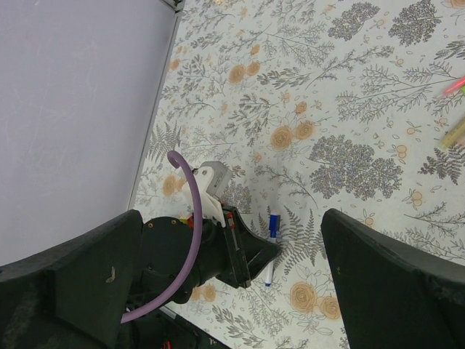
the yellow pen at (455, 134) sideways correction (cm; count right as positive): +24.2
